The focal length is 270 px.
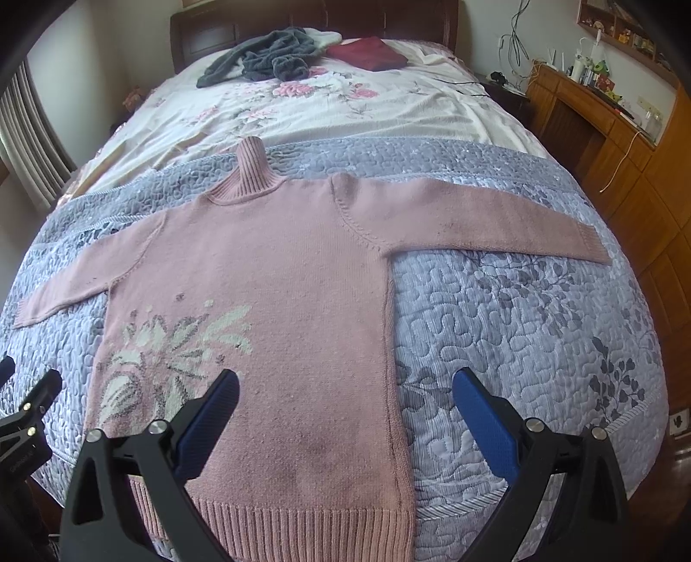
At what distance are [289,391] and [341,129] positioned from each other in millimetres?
552

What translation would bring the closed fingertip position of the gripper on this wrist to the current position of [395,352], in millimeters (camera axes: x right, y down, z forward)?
(52, 25, 145)

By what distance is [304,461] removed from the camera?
22.1 cm

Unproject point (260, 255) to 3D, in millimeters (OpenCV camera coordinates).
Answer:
(-122, -56, 361)

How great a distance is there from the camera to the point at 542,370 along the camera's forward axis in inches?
9.74

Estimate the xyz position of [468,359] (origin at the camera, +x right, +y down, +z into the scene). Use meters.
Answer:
(0.136, 0.072, 0.266)

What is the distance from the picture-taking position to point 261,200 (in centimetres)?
42.3

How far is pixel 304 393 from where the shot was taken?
25.5cm

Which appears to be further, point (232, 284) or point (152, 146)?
point (152, 146)

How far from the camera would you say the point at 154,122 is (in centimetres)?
63.9

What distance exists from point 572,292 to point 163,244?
2.230 feet

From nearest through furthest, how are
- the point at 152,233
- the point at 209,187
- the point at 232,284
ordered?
the point at 232,284 < the point at 152,233 < the point at 209,187

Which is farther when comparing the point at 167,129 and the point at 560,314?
the point at 167,129

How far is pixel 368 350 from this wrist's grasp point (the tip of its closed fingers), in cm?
14.4

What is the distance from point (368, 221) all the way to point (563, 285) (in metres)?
0.320

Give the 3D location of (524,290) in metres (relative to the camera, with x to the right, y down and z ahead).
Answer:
(0.243, -0.006, 0.302)

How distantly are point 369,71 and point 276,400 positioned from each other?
118.0 cm

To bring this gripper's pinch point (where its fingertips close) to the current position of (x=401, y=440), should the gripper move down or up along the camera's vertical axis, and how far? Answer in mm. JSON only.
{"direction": "down", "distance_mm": 102}

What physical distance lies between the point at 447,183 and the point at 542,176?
30.5 centimetres

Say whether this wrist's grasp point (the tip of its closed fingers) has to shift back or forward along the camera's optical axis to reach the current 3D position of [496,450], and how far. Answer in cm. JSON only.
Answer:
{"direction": "back", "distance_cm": 6.1}

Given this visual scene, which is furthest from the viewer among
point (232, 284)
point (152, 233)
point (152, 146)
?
point (152, 146)

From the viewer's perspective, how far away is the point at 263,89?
703 mm

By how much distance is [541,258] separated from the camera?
1.078 feet

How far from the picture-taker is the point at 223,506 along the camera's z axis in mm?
188

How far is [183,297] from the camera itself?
1.060ft

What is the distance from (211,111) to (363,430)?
37.36 inches

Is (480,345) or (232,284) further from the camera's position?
(232,284)
